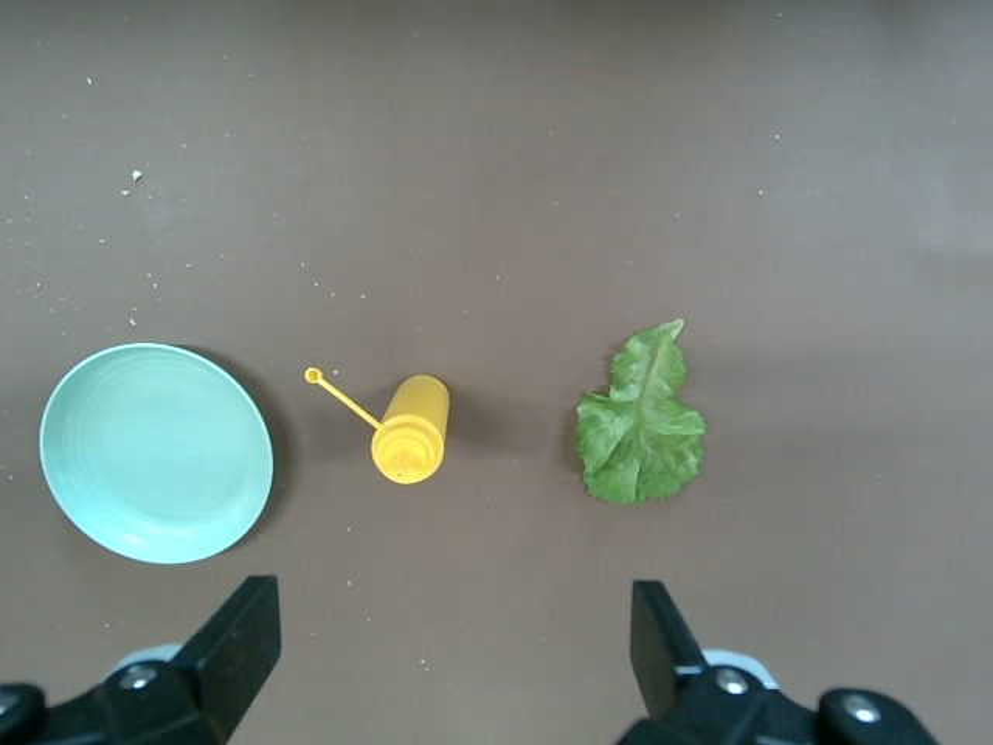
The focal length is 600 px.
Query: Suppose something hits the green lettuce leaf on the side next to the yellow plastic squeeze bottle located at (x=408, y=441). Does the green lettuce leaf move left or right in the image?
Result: right
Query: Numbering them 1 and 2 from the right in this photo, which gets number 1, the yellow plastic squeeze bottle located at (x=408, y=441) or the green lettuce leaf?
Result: the green lettuce leaf
